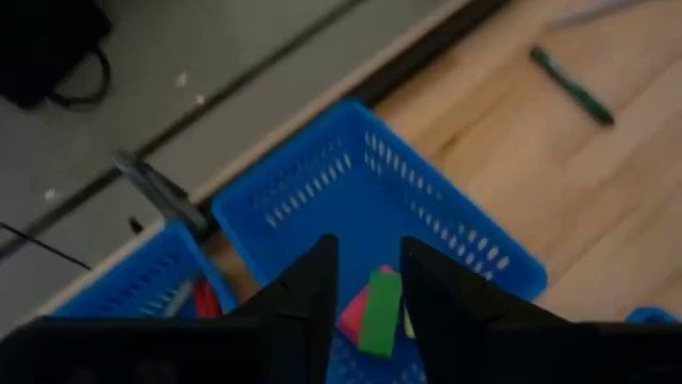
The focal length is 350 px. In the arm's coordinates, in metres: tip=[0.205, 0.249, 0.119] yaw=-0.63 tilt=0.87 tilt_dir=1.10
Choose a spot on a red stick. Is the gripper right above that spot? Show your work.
Red stick: at (203, 301)
Going straight down, the gripper lands at: (396, 315)
Error right in the picture ≈ -0.126 m
Error up in the picture ≈ 0.013 m
Picture right, in the arm's axes = (cos(yaw), sin(yaw)) = (cos(-0.63), sin(-0.63)) = (0.808, -0.589)
Picture up, in the arm's axes = (-sin(yaw), cos(yaw)) = (0.589, 0.808)
Move = error right · picture right + error up · picture up = -0.126 · (0.808, -0.589) + 0.013 · (0.589, 0.808) = (-0.094, 0.085) m
Goal = tip + move = (0.205, 0.249) + (-0.094, 0.085) = (0.111, 0.334) m
Length of the move = √((-0.094)² + 0.085²) = 0.127 m
Lined up (within 0.02 m)? 0.127 ≥ 0.02, so no
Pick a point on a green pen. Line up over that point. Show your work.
Green pen: at (573, 86)
Going straight down, the gripper lands at: (396, 315)
Error right in the picture ≈ 0.147 m
Error up in the picture ≈ 0.163 m
Picture right, in the arm's axes = (cos(yaw), sin(yaw)) = (cos(-0.63), sin(-0.63)) = (0.808, -0.589)
Picture up, in the arm's axes = (-sin(yaw), cos(yaw)) = (0.589, 0.808)
Move = error right · picture right + error up · picture up = 0.147 · (0.808, -0.589) + 0.163 · (0.589, 0.808) = (0.215, 0.045) m
Goal = tip + move = (0.205, 0.249) + (0.215, 0.045) = (0.420, 0.294) m
Length of the move = √(0.215² + 0.045²) = 0.220 m
Lined up already (within 0.02 m)? 0.220 ≥ 0.02, so no
